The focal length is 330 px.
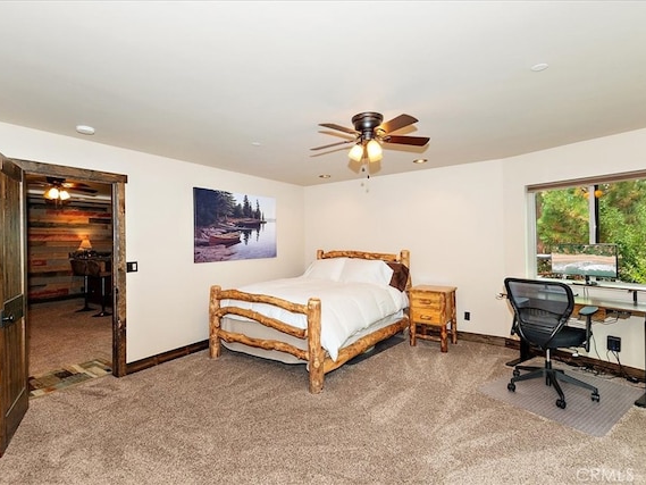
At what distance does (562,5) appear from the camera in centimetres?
150

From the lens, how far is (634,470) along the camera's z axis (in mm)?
2031

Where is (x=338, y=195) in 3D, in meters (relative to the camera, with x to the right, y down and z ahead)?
(0.27, -0.80, 5.79)

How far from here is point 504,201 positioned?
428cm

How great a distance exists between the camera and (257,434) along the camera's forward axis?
8.06 feet

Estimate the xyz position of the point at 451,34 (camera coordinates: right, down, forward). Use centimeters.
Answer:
(65, -105, 169)

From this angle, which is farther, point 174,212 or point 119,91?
point 174,212

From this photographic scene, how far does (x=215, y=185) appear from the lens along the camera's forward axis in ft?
15.2

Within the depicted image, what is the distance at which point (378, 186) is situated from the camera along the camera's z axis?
17.5 feet

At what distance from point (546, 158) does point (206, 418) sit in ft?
14.6

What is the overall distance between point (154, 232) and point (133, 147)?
97cm

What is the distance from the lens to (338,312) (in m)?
3.50

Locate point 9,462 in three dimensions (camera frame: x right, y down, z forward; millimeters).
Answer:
(-2041, 1435, 2166)

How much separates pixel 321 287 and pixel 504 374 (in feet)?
7.31

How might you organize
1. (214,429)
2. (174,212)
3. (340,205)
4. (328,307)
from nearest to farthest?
(214,429) → (328,307) → (174,212) → (340,205)

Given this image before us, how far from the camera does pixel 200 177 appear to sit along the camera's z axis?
14.6 ft

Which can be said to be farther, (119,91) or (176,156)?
(176,156)

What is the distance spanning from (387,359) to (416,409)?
1.15 m

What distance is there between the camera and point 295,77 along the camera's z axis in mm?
2105

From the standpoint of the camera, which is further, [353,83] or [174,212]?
[174,212]

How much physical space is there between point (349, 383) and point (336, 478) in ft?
4.33

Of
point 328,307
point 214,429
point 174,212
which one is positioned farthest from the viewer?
point 174,212

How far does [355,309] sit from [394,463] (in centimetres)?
174
